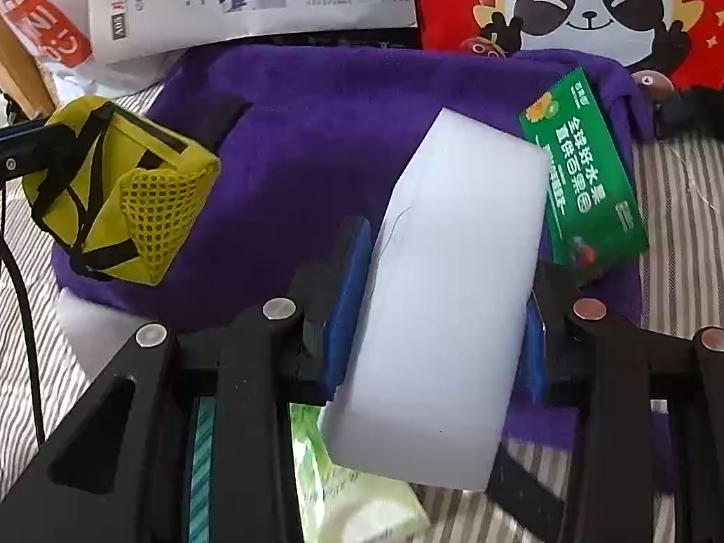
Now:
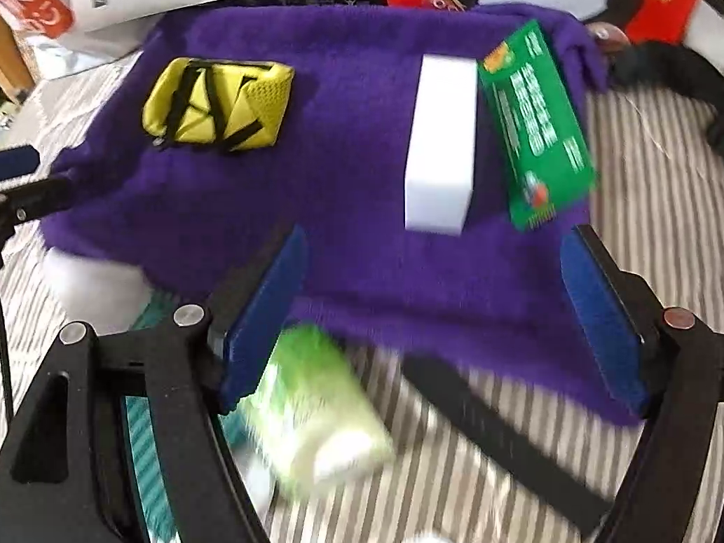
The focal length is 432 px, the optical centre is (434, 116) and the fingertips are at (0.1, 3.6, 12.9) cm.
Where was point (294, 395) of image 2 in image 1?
[324, 470]
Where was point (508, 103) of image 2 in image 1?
[553, 156]
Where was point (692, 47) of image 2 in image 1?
out of view
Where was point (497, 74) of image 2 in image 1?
[540, 125]
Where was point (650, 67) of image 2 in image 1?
[696, 116]
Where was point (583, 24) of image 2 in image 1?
[629, 71]
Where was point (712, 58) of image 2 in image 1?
out of view
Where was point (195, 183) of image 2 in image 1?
[221, 229]
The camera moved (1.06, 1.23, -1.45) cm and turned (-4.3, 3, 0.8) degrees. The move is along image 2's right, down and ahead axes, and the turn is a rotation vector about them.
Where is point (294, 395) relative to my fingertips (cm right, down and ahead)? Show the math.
Match in image 1: (324, 470)
Lens distortion: too large to triangulate
Depth ≈ 14.8 cm
Right of the camera ≈ -5.9 cm
Down from the camera ≈ 11.8 cm
Offset = (right, down, depth) − fingertips = (-5.9, 11.8, 14.8) − (0.1, 3.6, 12.9) = (-6.0, 8.2, 1.9) cm
If I closed now, would that point be between the fingertips? no
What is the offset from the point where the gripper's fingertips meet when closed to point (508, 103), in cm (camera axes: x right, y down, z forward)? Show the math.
Match in image 1: (553, 156)
Lens distortion: too large to triangulate
Depth ≈ 26.0 cm
Right of the camera = (x − centre x) × depth / focal length = (508 − 434) × 26.0 / 432 = 4.5 cm
Down from the camera = (y − centre y) × depth / focal length = (103 − 116) × 26.0 / 432 = -0.8 cm
Offset = (right, down, depth) − fingertips = (4.5, -0.8, 26.0) − (0.1, 3.6, 12.9) = (4.4, -4.4, 13.1) cm
If I closed now, would that point be between the fingertips? no
